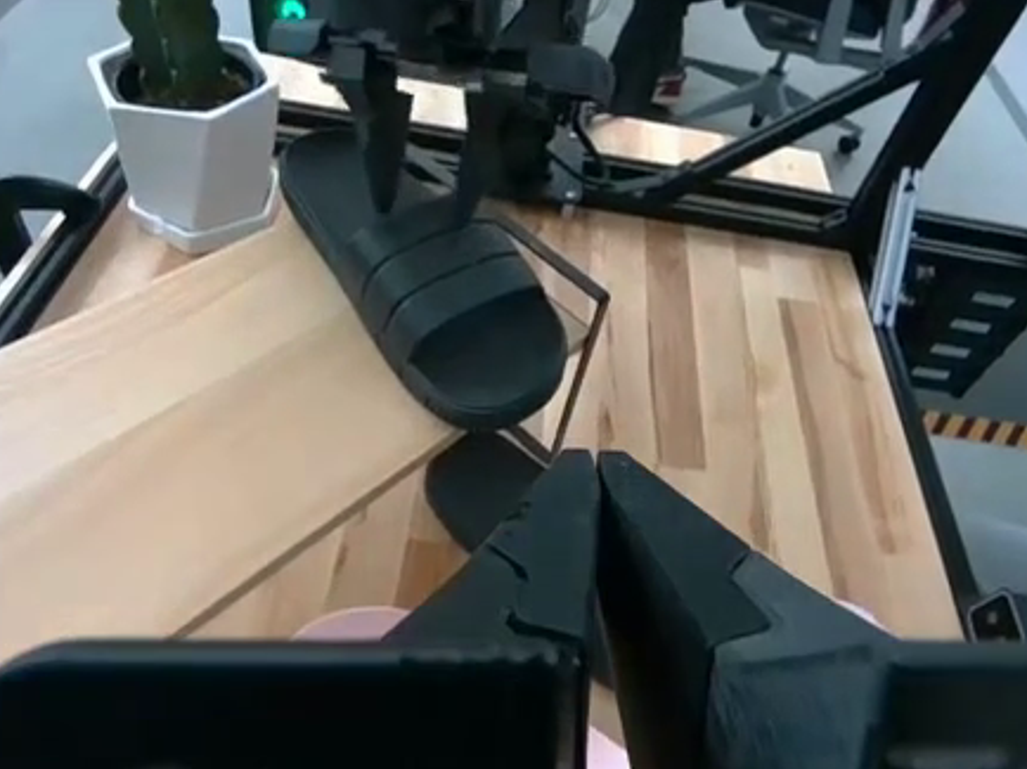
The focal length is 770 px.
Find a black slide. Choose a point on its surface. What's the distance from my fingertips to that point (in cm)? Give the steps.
Where the fingertips would meet: pixel (608, 490), depth ≈ 11.0 cm
Black slide: pixel (441, 282), depth ≈ 41.6 cm
Forward = object depth − fingertip depth = 41.6 − 11.0 = 30.6 cm
Right of the fingertips ≈ -6.2 cm
Down from the fingertips ≈ -5.9 cm
Distance = √(forward² + right² + down²) = √(30.6² + (-6.2)² + (-5.9)²) = 31.8 cm
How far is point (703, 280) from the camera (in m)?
0.769
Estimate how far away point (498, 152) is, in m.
0.438
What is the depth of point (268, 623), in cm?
48.6
